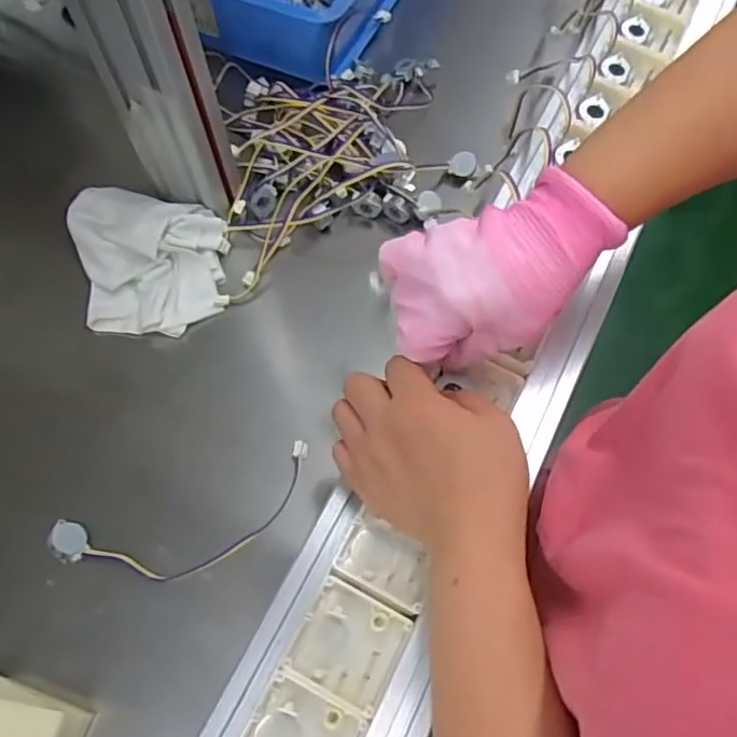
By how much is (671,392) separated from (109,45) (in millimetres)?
444

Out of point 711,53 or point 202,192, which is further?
point 202,192

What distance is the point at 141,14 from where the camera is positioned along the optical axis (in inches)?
16.52

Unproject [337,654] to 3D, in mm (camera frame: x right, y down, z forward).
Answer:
(-16, 148, 321)

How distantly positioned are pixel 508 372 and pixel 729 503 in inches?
7.24

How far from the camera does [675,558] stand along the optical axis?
212 millimetres

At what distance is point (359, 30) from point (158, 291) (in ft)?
1.235

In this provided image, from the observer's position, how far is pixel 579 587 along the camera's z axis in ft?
0.892

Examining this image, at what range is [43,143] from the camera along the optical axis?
0.850 meters

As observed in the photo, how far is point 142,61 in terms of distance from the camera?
45.3 centimetres

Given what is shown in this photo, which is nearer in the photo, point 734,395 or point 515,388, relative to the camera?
point 734,395

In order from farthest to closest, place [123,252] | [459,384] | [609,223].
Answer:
[123,252]
[459,384]
[609,223]

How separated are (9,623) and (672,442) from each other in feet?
1.637

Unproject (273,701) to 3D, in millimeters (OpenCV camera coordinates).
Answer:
(-48, 166, 309)

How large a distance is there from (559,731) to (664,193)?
0.257 meters

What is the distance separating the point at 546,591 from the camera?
0.295 meters

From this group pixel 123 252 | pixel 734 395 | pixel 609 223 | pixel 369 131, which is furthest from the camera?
pixel 369 131

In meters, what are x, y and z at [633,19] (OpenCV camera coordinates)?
(0.217, -0.286, 0.509)

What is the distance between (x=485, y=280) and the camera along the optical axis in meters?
0.314

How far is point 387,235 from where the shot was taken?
628mm

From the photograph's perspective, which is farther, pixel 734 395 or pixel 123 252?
pixel 123 252

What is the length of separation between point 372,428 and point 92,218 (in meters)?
0.388

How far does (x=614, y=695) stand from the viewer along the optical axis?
20.4cm
